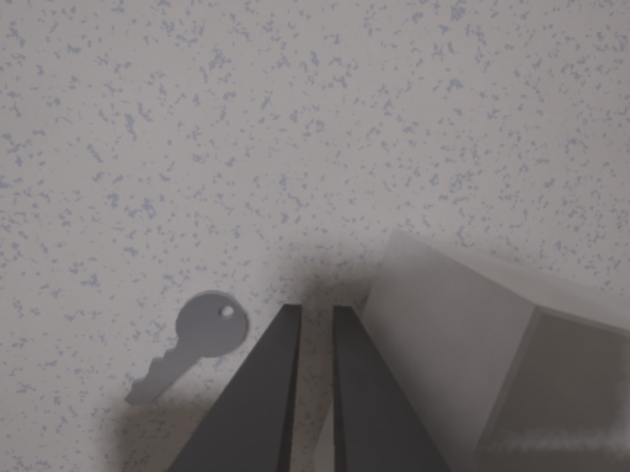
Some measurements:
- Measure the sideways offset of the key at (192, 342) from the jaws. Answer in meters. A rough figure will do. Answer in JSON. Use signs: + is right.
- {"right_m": -0.03}
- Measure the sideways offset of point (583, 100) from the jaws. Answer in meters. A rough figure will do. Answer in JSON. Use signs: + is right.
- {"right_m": 0.08}
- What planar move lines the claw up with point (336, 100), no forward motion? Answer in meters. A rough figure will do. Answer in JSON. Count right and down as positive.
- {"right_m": 0.00, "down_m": -0.06}
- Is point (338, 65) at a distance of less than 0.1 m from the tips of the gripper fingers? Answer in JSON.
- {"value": true}
